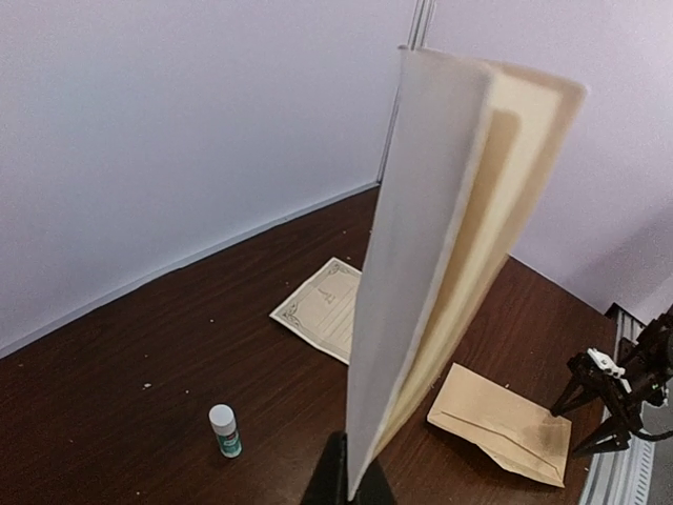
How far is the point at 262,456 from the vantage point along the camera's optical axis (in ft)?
1.151

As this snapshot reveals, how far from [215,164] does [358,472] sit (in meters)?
0.572

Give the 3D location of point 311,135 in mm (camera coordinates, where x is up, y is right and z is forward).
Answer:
(262, -70, 692)

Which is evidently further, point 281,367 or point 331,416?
point 281,367

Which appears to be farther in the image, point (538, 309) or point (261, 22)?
point (538, 309)

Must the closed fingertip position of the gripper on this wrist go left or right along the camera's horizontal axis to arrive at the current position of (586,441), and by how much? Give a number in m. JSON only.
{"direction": "right", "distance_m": 0.294}

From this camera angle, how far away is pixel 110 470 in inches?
11.33

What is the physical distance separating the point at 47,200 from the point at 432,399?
586 mm

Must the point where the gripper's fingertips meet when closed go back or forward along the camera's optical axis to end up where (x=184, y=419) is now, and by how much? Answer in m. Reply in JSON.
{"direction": "forward", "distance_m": 0.271}

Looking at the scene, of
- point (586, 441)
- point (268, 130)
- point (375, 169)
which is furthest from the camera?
point (375, 169)

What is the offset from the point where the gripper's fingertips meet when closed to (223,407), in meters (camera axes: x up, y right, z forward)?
(-0.083, -0.117, 0.209)

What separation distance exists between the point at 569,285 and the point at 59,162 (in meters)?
1.016

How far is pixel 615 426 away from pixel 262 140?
69.2cm

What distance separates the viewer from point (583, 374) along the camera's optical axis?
32.6 centimetres

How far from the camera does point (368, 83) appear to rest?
2.416 ft

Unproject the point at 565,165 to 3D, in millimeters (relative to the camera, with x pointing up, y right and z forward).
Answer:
(214, 481, 657)

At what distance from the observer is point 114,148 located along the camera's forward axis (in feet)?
1.310

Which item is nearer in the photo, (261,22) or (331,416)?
(331,416)

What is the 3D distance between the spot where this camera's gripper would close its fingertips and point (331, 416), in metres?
0.342

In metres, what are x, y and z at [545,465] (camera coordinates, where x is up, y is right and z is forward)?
(-0.272, 0.268, 0.373)

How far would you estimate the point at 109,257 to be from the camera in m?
0.470

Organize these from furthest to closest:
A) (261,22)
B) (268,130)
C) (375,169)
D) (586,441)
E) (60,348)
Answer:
(375,169) > (268,130) > (261,22) > (60,348) > (586,441)

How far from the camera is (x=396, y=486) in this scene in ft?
1.129

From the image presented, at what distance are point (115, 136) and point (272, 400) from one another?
40.9 cm

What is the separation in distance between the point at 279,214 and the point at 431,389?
472mm

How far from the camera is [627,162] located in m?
0.556

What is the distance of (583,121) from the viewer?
59.1 centimetres
